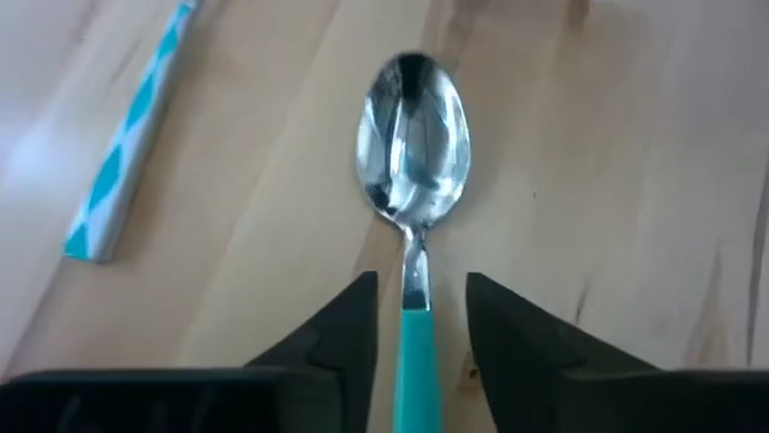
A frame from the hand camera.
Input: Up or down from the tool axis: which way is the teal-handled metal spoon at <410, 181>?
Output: up
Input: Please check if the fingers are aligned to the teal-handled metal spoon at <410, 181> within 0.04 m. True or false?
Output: true
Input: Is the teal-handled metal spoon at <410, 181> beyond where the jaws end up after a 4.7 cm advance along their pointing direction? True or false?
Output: false
